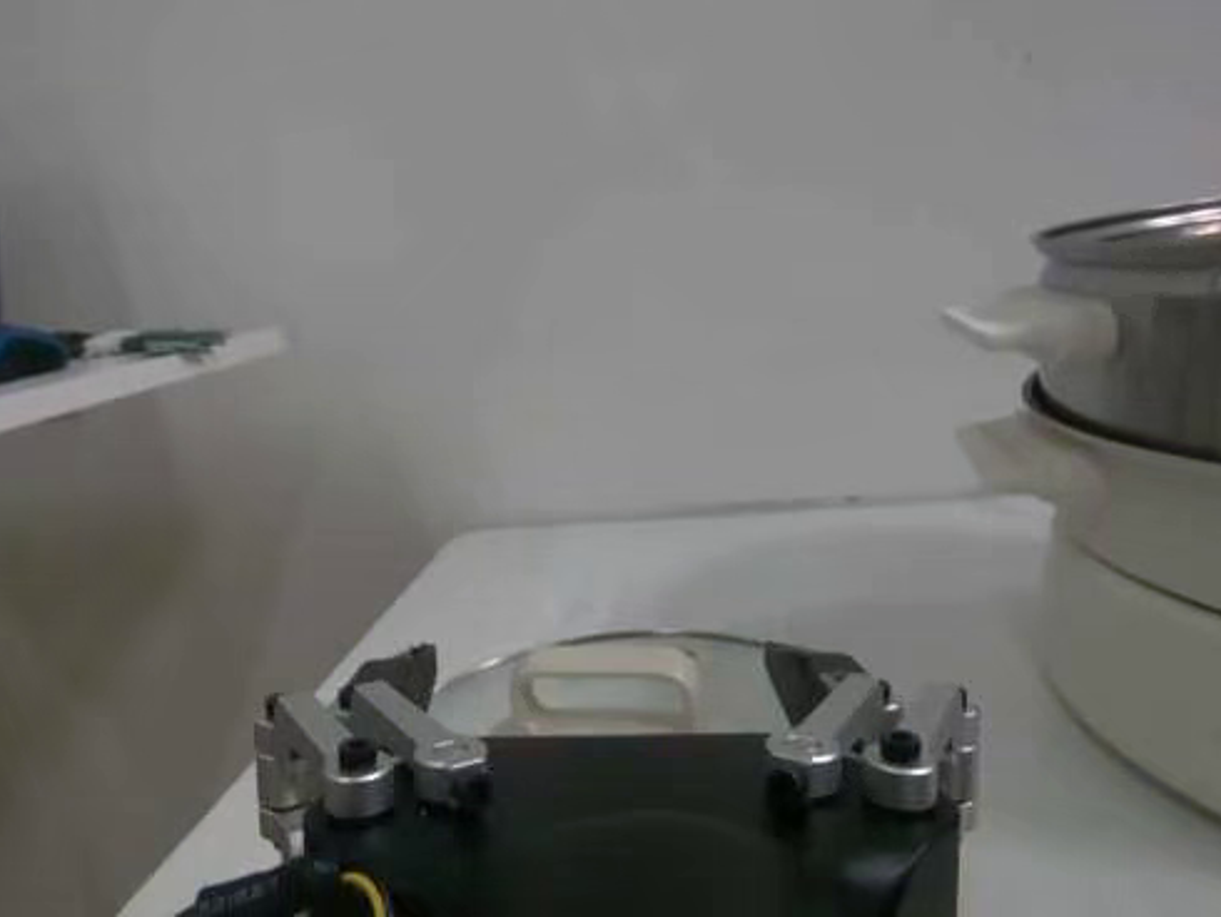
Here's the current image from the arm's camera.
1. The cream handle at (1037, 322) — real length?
I'd guess 6cm.
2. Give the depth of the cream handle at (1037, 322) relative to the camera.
Approximately 31cm.
